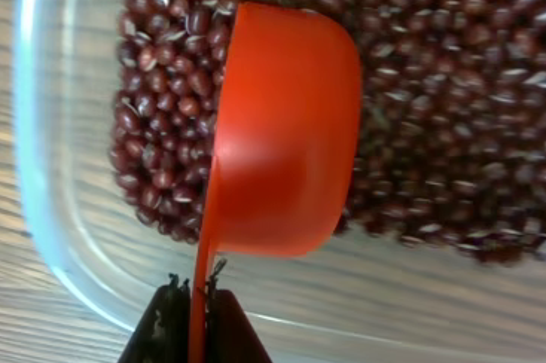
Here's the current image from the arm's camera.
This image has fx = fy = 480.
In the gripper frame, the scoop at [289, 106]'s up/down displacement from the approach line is 36 mm up.
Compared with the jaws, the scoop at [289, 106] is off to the right.
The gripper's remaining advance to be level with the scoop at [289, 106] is 21 mm.
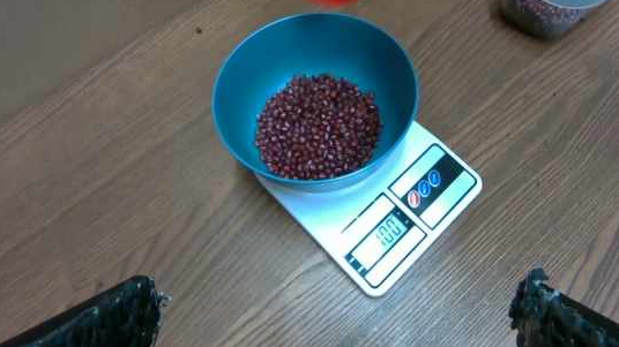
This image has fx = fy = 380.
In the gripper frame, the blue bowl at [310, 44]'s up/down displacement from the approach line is 19 mm up.
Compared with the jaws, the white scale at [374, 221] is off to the right.
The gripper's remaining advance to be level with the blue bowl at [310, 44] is 303 mm.
